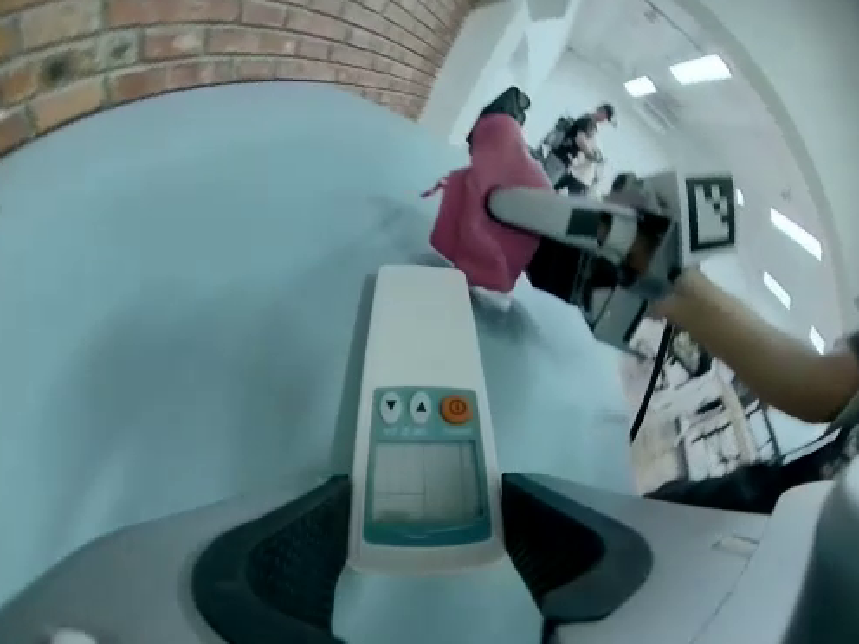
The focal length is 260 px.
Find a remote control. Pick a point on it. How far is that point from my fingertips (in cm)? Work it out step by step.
Where the fingertips would meet: pixel (441, 468), depth ≈ 11.0 cm
Remote control: pixel (423, 366), depth ≈ 10.5 cm
Forward = object depth − fingertip depth = 10.5 − 11.0 = -0.5 cm
Right of the fingertips ≈ -0.8 cm
Down from the fingertips ≈ -4.6 cm
Straight-line distance = √(forward² + right² + down²) = √((-0.5)² + (-0.8)² + (-4.6)²) = 4.7 cm
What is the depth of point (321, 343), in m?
0.126
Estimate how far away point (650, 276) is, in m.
0.141
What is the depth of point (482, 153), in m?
0.160
